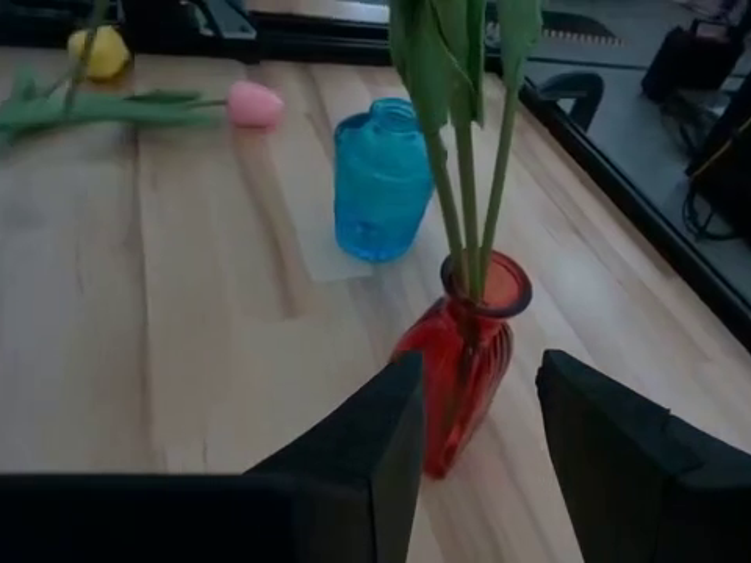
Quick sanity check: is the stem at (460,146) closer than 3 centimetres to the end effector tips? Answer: no
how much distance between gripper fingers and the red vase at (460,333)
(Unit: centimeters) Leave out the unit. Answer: 9.7
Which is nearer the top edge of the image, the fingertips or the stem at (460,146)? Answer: the stem at (460,146)
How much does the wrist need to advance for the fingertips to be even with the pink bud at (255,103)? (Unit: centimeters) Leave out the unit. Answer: 34.1
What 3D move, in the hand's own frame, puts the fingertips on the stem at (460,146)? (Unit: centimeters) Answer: 0.5 to the left, 4.1 up and 5.3 forward
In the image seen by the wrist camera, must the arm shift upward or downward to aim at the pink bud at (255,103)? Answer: up
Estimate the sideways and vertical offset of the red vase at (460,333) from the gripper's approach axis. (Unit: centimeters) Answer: 0.2 to the left and 3.6 down
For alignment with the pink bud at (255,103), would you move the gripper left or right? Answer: left
